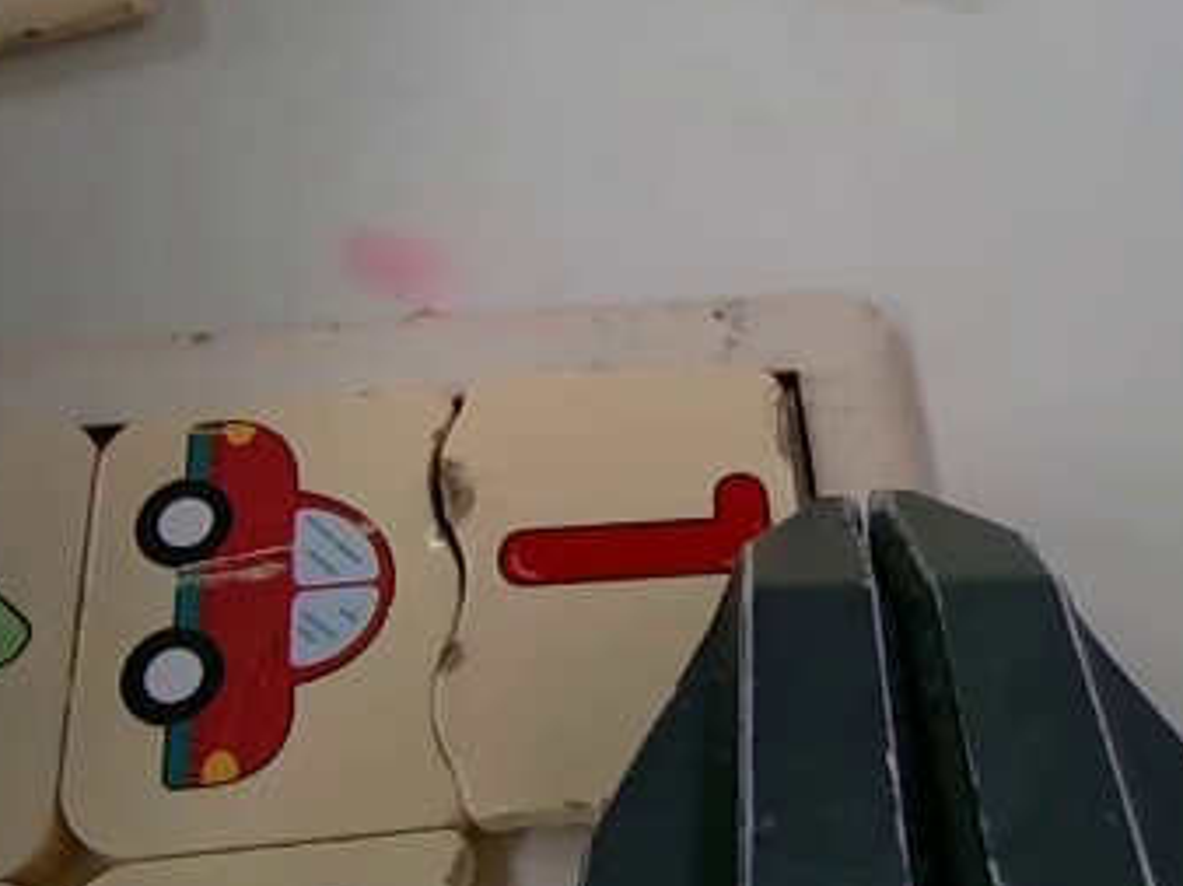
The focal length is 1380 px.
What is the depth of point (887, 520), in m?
0.10
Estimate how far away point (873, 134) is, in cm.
13.5
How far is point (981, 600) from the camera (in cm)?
8.3
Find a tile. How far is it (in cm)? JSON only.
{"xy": [267, 569], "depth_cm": 10.5}
